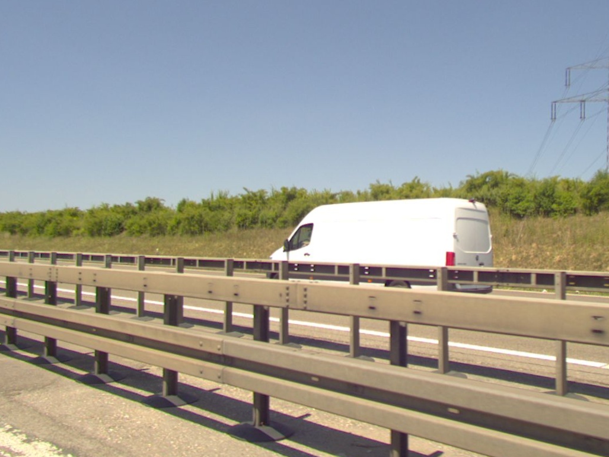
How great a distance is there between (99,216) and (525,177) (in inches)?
1965

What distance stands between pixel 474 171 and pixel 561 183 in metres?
5.36

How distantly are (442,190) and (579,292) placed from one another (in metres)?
33.4

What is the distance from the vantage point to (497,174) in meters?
36.8

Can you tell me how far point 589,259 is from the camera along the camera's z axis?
11.7 meters

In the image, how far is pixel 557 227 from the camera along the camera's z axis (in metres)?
11.3

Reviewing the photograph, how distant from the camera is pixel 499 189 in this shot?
118 ft

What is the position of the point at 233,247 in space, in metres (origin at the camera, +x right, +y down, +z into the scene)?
(-5.55, 1.49, 47.50)

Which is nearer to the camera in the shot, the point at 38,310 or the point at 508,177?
the point at 38,310

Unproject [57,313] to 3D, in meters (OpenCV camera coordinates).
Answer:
(-4.94, 1.67, 12.46)

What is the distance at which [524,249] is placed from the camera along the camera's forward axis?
11.7m

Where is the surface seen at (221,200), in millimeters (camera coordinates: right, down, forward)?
(-7829, -2640, 57455)

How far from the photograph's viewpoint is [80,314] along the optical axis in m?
12.5

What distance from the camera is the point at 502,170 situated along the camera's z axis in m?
40.3

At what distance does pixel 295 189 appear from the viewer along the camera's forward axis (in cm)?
5006

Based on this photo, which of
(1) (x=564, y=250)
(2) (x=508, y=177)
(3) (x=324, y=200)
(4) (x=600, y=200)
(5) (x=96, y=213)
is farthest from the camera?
(5) (x=96, y=213)

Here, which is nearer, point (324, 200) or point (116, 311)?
point (116, 311)

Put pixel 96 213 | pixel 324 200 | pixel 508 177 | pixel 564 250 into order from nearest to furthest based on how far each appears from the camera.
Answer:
pixel 564 250 → pixel 508 177 → pixel 324 200 → pixel 96 213

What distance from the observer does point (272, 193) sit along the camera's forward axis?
2071 inches

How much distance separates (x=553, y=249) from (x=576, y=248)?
0.46 meters

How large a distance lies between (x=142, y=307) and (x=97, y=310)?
93.3 inches

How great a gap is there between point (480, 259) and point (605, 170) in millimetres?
22480

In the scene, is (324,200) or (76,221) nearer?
(324,200)
